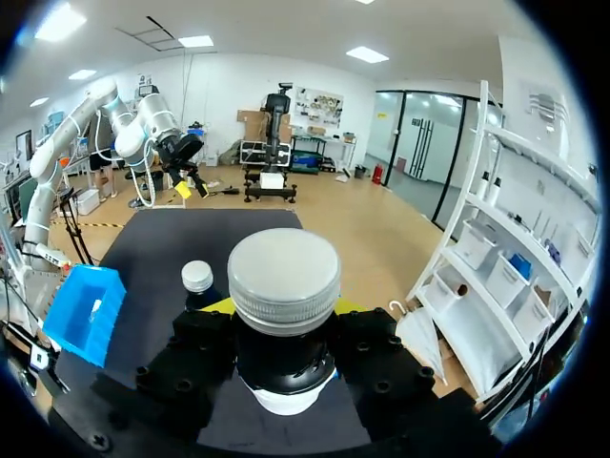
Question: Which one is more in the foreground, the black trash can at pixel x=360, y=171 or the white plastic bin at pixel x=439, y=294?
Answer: The white plastic bin

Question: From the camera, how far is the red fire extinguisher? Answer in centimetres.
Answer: ~417.0 cm

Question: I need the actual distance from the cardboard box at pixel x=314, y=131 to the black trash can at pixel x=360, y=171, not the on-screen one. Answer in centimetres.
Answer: ~139.0 cm

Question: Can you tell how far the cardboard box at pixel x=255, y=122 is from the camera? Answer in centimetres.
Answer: ~360.0 cm

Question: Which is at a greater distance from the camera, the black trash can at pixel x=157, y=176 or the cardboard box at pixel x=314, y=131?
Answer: The cardboard box

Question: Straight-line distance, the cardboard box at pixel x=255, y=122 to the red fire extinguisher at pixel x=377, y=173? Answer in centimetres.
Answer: ~283.7 cm

